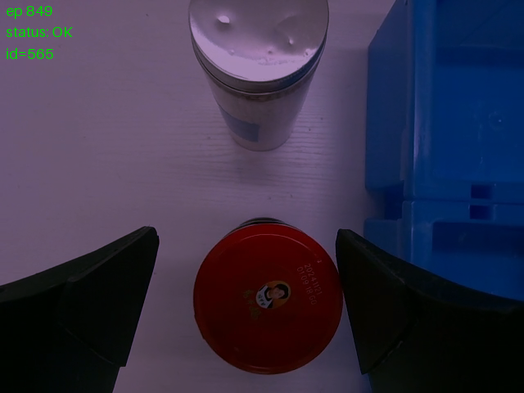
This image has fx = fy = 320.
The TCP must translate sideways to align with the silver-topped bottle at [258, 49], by 6 mm to the right.
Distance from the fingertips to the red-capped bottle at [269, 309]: 34 mm.
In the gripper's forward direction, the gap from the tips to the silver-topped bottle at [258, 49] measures 45 mm.
